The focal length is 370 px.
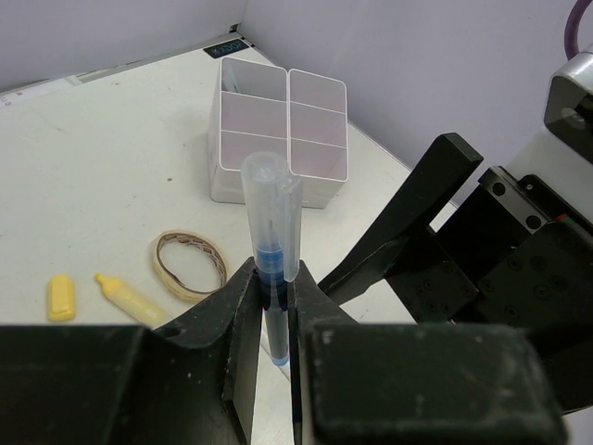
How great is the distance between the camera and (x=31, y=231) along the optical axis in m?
0.405

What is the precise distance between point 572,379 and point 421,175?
0.317ft

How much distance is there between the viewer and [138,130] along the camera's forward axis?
21.28 inches

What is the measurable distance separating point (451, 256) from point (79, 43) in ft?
2.045

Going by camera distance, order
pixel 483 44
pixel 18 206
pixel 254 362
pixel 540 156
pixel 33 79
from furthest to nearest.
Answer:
pixel 483 44 → pixel 33 79 → pixel 18 206 → pixel 540 156 → pixel 254 362

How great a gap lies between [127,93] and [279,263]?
570 millimetres

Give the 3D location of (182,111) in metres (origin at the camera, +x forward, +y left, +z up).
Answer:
(0.595, 0.176, 0.187)

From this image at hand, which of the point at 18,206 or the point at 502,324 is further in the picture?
the point at 18,206

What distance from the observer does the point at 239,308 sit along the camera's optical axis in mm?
92

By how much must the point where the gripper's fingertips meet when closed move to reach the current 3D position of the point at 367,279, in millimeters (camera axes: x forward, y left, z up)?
(50, -48, -13)

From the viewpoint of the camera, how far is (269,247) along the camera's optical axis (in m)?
0.112

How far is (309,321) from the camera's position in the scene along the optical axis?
0.083 meters

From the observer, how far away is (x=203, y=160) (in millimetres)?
552

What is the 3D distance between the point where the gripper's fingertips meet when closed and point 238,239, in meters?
0.351

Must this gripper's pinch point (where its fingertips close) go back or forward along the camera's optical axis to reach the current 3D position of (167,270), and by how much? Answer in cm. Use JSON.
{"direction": "forward", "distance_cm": 27.1}

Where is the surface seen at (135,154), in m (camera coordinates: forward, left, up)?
(0.514, 0.218, 0.101)

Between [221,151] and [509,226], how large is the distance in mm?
388

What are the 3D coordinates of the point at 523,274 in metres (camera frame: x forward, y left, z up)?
(0.155, -0.100, -0.021)

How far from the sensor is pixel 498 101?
62.5 cm

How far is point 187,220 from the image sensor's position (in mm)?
484

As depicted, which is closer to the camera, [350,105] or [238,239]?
[238,239]

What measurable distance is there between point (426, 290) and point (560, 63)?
22.37 inches

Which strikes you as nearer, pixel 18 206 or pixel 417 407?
pixel 417 407

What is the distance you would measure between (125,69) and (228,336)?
0.678 meters

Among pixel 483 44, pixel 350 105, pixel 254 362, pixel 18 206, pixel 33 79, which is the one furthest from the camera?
pixel 350 105

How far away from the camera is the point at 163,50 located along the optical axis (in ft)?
2.285

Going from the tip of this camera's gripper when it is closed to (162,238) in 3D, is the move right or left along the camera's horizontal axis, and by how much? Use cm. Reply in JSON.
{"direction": "left", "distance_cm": 14.9}
